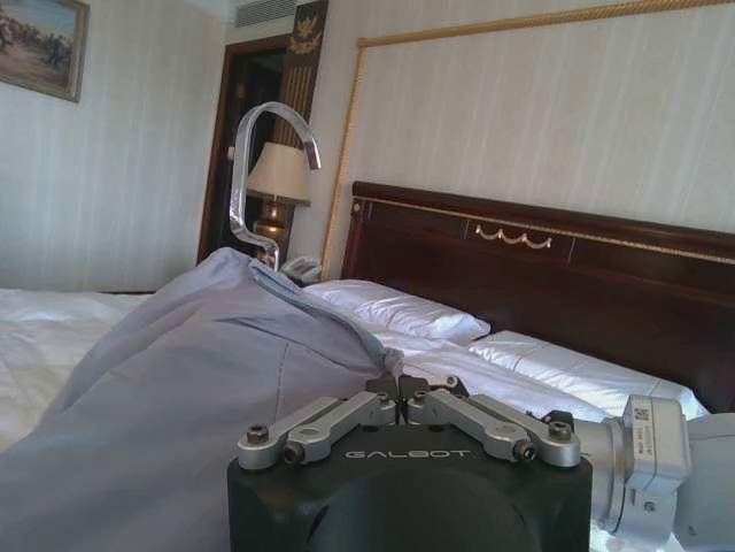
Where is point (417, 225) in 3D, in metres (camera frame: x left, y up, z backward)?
(-0.242, 0.284, -2.301)

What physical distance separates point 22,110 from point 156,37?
104.5cm

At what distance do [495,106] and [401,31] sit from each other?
778mm

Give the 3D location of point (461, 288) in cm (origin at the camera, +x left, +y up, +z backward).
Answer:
(-43.1, -2.9, -214.0)

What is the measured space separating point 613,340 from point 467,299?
0.64m

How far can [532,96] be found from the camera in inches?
77.36

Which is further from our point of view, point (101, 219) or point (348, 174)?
point (101, 219)

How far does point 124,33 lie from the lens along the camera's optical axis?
3.10 m

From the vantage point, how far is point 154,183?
3489 millimetres

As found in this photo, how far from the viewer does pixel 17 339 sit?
1057mm

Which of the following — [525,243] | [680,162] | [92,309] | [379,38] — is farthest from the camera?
[379,38]

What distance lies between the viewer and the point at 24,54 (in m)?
2.74

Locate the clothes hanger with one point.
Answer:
[238, 190]

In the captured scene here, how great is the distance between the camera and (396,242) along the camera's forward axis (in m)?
2.39

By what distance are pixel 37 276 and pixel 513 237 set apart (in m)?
3.11

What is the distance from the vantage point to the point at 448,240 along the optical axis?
7.150ft

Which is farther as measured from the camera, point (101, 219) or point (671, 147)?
point (101, 219)

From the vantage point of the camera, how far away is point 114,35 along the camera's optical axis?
305.4 centimetres
